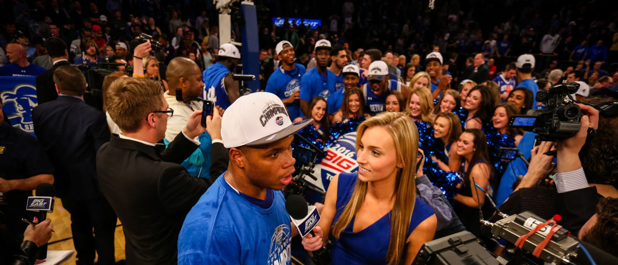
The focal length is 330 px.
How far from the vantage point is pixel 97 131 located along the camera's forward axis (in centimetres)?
275

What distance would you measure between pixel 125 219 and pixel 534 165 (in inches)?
98.8

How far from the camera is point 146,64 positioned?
4906 mm

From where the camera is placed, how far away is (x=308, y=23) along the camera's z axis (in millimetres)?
17562

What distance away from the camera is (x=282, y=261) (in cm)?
138

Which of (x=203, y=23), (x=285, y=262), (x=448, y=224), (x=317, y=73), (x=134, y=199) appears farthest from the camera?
(x=203, y=23)

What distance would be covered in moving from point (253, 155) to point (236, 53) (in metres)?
3.58

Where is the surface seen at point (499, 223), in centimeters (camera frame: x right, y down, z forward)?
(65, 31, 112)

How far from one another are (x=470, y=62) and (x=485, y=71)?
3.28 meters

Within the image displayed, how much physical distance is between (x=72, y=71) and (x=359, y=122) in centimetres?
259

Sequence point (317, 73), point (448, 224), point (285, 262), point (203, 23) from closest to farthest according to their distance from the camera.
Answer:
point (285, 262) < point (448, 224) < point (317, 73) < point (203, 23)

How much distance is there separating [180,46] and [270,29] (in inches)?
194

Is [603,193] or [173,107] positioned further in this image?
[173,107]

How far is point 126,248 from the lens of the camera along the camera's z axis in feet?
6.37

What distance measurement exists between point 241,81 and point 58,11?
32.0 ft

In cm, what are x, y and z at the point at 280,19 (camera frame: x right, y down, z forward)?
(-147, -587, 1702)

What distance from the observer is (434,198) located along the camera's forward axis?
2.12 meters

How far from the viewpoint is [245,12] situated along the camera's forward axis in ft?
15.8

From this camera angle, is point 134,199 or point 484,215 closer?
point 134,199

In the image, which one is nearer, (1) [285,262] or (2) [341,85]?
(1) [285,262]

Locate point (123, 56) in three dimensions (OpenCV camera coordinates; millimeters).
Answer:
(-3740, -1532, 6586)

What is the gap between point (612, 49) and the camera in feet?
34.3

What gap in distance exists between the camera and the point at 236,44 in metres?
5.20
